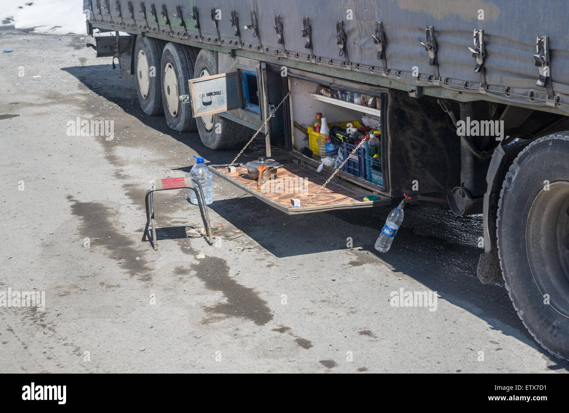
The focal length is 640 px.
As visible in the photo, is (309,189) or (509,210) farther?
(309,189)

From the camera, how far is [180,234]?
7.55 m

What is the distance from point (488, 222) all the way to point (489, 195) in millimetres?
211

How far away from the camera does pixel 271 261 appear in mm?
6676

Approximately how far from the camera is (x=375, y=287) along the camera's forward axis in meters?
5.94

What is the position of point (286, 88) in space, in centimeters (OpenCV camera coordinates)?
(3, -153, 834)

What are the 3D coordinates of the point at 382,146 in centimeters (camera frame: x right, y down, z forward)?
(98, -59, 638)

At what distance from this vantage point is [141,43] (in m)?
14.0

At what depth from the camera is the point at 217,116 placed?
1078cm

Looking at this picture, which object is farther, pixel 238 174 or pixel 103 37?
pixel 103 37

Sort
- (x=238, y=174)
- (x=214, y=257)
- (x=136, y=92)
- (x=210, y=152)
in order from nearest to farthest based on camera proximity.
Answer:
(x=214, y=257) < (x=238, y=174) < (x=210, y=152) < (x=136, y=92)

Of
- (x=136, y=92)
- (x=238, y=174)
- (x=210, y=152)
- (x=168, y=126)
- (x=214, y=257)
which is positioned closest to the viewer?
(x=214, y=257)

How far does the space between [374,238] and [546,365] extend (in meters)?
2.86

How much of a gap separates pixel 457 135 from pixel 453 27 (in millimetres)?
1641

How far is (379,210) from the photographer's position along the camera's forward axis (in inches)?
316

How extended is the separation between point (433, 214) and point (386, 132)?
1833 millimetres

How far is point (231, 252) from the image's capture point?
698 centimetres

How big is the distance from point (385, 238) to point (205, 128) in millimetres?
5674

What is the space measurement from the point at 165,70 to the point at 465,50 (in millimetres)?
8955

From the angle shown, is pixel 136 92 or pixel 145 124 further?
pixel 136 92

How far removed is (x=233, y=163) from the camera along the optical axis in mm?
8375

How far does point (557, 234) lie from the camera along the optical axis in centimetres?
460

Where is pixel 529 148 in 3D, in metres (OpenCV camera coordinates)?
(1.74, -0.41, 4.55)
